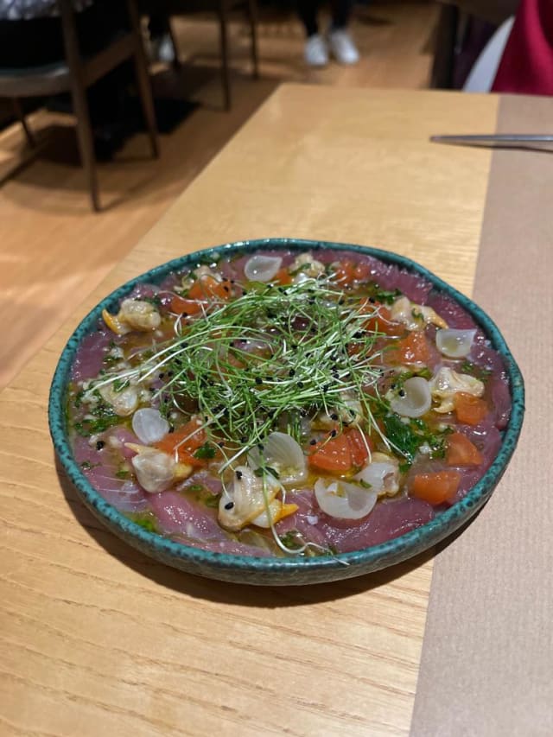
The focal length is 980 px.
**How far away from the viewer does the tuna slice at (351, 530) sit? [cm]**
approx. 47.2 centimeters

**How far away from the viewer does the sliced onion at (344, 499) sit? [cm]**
approx. 47.7 centimeters

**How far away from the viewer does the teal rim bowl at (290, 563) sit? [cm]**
approx. 44.5 centimeters

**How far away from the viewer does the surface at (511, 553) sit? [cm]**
approx. 49.4 centimeters

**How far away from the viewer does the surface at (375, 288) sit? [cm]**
approx. 61.7 centimeters

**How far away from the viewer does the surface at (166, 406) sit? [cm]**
approx. 53.0 centimeters

